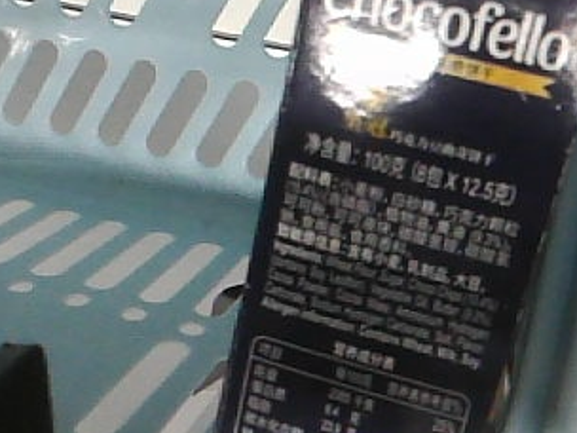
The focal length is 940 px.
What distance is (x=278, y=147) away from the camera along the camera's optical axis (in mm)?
134

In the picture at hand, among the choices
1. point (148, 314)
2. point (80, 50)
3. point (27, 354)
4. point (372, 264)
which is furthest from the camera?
point (80, 50)

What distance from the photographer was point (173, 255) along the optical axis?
29.7 cm

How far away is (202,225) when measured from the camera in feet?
1.037

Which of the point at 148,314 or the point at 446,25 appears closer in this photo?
the point at 446,25

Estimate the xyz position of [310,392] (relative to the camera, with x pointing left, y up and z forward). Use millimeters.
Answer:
(-3, -27, 145)

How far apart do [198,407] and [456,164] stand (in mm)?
107

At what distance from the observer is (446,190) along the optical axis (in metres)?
0.129

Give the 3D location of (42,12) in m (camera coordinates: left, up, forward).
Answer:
(0.085, 0.072, 0.334)

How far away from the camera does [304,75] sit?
0.427ft

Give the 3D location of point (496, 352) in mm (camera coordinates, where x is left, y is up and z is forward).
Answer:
(-30, -19, 134)

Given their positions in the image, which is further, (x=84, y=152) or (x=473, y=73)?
(x=84, y=152)

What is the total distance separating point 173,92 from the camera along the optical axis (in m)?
0.321

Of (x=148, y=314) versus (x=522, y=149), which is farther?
(x=148, y=314)

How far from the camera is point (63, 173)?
0.338m

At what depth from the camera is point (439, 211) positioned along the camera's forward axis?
13.0 cm

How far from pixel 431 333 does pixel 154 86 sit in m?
0.208

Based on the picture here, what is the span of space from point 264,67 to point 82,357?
11.8 centimetres

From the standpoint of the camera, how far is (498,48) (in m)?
0.122

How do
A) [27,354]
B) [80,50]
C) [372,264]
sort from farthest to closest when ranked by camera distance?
1. [80,50]
2. [372,264]
3. [27,354]

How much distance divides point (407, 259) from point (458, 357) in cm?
1.7
